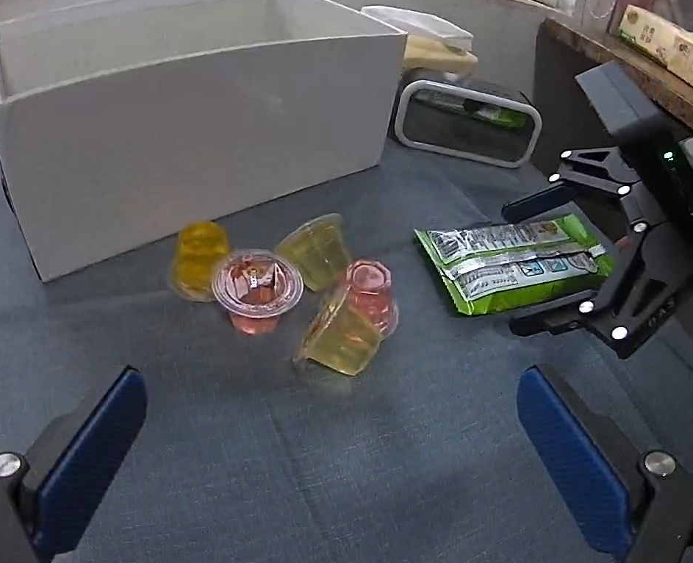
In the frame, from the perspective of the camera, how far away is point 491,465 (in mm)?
208

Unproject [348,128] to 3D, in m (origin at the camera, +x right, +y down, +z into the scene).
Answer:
(0.002, -0.115, 0.328)

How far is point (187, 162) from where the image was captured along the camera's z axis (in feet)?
0.83

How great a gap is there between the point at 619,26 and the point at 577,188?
64.6cm

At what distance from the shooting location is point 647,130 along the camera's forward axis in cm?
16.4

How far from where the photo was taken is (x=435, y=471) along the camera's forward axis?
0.20 metres

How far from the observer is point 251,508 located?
178mm

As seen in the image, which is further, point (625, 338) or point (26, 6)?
point (26, 6)

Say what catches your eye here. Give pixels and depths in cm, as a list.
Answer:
- blue-clothed table (270, 500): 18.2 cm

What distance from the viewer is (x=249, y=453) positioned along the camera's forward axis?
0.643 feet

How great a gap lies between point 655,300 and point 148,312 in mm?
276

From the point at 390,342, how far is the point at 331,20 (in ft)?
0.94

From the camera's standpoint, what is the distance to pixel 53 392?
0.19 meters

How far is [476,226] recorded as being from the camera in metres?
0.34

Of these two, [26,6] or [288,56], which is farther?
[26,6]

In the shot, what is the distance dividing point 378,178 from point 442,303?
0.14 meters

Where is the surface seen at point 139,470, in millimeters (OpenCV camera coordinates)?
(-92, 88, 177)

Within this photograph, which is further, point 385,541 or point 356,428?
point 356,428
